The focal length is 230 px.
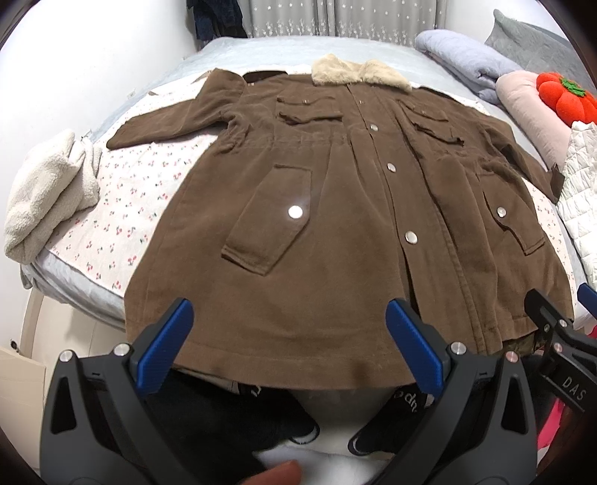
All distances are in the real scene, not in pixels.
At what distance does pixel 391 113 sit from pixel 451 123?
0.522 feet

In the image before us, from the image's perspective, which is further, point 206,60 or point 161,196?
point 206,60

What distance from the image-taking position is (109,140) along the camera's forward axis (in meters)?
0.407

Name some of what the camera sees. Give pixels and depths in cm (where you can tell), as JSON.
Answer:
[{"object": "beige fur collar", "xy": [358, 73], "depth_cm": 44.6}, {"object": "long brown coat", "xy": [336, 224], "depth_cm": 22.4}, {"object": "cream fleece garment", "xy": [45, 194]}]

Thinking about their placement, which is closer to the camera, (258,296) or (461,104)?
(258,296)

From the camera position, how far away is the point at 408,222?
227mm

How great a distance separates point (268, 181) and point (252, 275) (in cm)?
11.9

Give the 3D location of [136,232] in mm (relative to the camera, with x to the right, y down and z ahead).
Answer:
(-213, -11, 270)

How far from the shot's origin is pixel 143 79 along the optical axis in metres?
1.086

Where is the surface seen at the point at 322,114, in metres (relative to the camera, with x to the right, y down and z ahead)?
(0.057, -0.215, 0.350)

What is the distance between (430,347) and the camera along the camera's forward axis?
6.7cm

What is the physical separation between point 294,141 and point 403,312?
28.4 cm

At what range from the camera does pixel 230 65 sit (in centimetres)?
66.1

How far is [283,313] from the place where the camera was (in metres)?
0.186

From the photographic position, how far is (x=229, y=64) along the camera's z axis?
0.677 m

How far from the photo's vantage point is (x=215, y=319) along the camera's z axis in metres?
0.187

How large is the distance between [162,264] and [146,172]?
0.723 feet

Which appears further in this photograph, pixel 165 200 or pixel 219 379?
pixel 165 200
